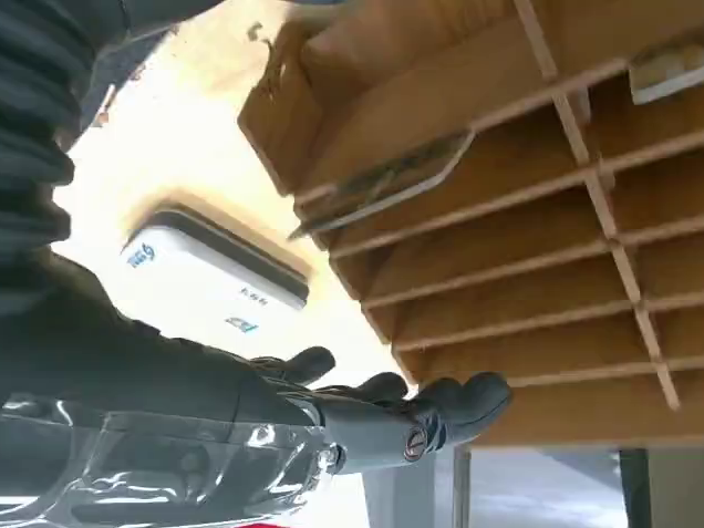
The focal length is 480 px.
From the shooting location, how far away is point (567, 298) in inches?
7.09

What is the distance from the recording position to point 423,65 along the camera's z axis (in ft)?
0.646

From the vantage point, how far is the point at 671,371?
0.569 ft

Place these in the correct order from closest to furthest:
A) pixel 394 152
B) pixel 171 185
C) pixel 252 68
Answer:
pixel 394 152
pixel 252 68
pixel 171 185

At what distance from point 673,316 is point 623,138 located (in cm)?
7.9

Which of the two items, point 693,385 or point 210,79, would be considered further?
point 210,79

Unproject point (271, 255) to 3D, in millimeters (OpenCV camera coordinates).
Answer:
(-60, -7, 372)

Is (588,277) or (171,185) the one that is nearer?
(588,277)

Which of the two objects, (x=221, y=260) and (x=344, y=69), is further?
(x=221, y=260)

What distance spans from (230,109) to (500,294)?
174mm

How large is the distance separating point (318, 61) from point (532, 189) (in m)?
0.110

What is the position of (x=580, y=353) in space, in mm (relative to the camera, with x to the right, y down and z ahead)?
(95, 37, 191)

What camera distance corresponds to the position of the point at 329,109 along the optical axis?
223mm

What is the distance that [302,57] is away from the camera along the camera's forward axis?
0.208 meters

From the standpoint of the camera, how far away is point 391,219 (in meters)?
0.188

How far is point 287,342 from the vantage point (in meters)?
0.504

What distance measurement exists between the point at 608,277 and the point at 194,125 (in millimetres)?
228

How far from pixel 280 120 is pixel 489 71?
0.085 m

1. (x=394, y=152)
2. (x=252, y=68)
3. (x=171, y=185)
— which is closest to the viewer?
(x=394, y=152)

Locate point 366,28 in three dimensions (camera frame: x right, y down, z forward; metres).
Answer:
(0.006, -0.095, 0.192)

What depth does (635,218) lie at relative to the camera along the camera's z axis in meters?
0.152

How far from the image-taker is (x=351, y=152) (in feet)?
0.618

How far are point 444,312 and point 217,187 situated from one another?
0.180 m
